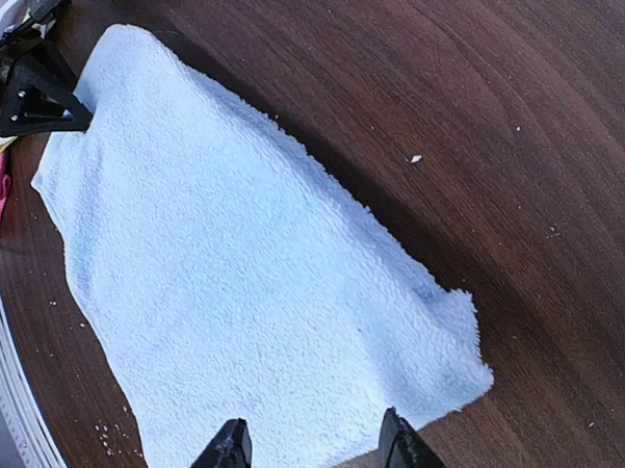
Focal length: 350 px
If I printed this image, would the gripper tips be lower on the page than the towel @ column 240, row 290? yes
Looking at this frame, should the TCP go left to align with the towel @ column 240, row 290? yes
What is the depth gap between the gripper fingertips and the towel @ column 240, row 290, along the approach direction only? 8.2 centimetres
